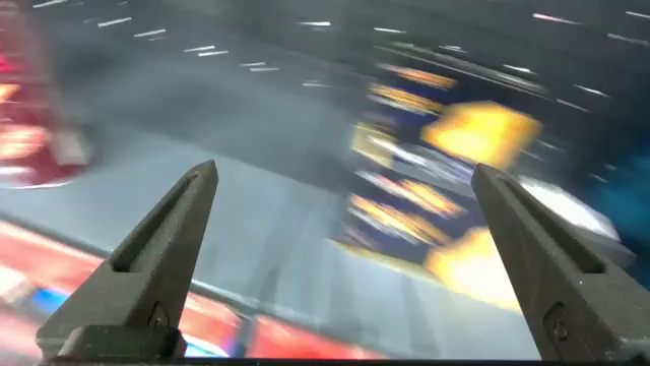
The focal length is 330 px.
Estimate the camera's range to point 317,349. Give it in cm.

Roughly 24.3 cm from the viewpoint.

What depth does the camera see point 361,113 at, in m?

0.436 m.

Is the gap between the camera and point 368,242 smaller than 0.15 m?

no

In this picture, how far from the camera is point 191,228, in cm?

9.6 cm, roughly.

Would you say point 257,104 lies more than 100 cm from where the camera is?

no

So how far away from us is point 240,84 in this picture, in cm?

The depth is 43.5 cm.

